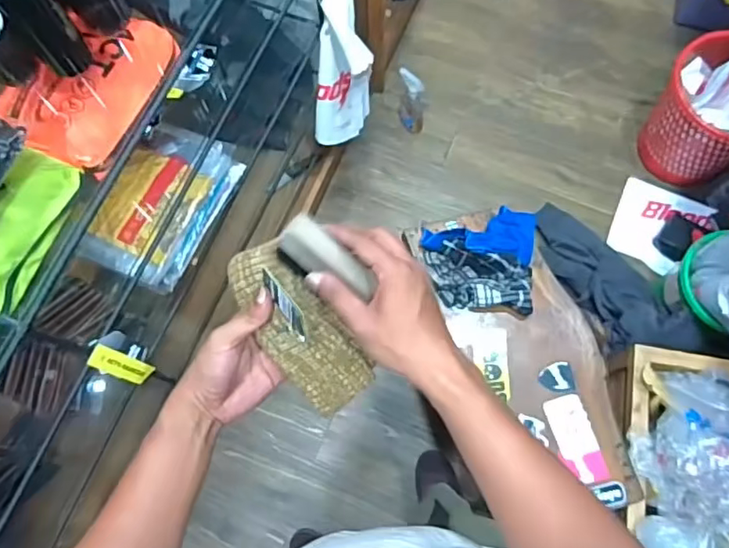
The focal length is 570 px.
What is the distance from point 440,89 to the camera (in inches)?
71.26

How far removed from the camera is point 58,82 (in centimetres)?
87.8

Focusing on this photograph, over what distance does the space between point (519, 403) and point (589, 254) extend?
0.701 m

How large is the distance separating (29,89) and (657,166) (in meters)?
1.574

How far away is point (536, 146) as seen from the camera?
1.758 meters

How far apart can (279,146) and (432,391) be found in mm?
1220

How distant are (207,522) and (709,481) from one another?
1.096 metres

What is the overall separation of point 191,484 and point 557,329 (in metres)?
0.791

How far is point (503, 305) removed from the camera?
106.8 cm

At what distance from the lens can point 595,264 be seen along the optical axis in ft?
5.053

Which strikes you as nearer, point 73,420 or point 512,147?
point 73,420

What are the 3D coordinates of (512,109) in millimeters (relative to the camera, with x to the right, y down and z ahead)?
(448, -495, 1717)

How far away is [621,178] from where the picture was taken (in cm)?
170.9

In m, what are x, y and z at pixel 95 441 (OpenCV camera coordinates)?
(-0.475, 0.295, 1.006)

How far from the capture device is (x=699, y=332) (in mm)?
1329

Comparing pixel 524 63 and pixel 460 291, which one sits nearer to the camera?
pixel 460 291

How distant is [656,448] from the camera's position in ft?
3.700

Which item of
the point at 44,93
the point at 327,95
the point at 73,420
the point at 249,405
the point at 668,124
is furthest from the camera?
the point at 668,124

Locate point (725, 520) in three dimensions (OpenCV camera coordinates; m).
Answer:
(0.658, 0.450, 1.037)

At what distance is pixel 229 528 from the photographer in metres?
1.393

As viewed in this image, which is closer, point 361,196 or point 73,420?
point 73,420

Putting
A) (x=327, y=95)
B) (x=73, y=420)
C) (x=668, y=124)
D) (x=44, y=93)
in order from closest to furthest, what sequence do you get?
1. (x=44, y=93)
2. (x=73, y=420)
3. (x=327, y=95)
4. (x=668, y=124)

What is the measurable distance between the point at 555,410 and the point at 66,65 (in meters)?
0.958
